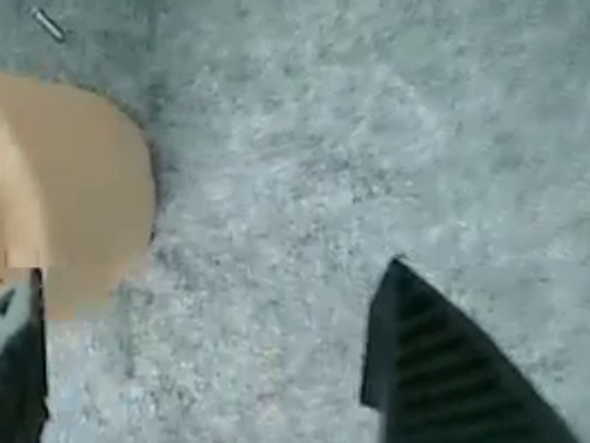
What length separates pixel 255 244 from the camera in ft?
0.662

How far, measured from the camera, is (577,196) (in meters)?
0.194

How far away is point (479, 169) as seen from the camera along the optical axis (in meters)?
0.195

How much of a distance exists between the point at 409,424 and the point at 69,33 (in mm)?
128

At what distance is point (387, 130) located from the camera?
7.73 inches

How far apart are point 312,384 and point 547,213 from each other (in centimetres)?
5.5

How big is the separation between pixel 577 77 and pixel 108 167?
0.087m

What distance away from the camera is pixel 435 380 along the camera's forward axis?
10.8 centimetres

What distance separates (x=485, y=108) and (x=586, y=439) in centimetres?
6.3

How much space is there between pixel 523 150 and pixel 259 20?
0.179 feet

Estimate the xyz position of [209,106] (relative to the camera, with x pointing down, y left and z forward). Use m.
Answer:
(-0.023, 0.017, 0.199)

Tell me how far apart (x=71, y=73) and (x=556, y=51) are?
93mm

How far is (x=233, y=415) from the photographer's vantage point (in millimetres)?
207

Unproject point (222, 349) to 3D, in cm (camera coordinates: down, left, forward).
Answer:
(2.6, 1.5, 20.5)

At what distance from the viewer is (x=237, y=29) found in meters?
0.197

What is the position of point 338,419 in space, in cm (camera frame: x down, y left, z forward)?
(3.9, -0.8, 20.5)

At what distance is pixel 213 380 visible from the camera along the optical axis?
0.676 ft

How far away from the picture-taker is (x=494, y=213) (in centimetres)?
19.6
